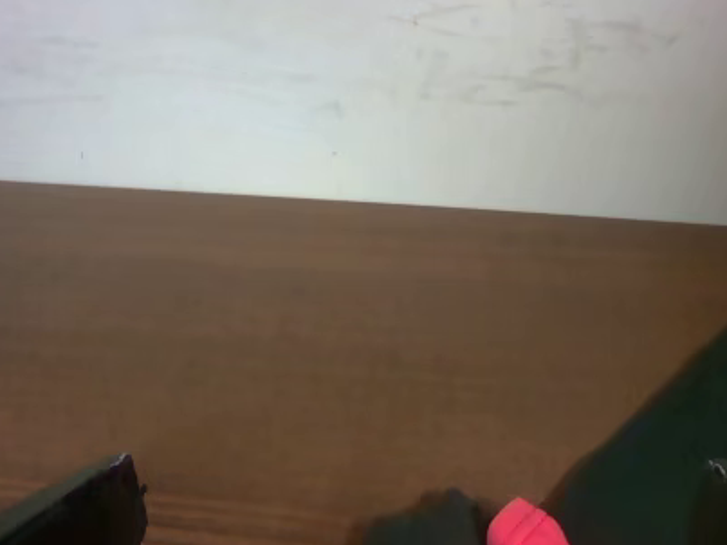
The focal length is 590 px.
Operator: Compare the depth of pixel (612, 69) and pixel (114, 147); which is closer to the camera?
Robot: pixel (612, 69)
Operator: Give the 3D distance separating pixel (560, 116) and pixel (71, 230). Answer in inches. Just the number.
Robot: 18.8
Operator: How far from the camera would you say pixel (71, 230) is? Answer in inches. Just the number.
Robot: 22.0
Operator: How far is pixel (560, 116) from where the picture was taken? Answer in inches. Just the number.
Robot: 22.4
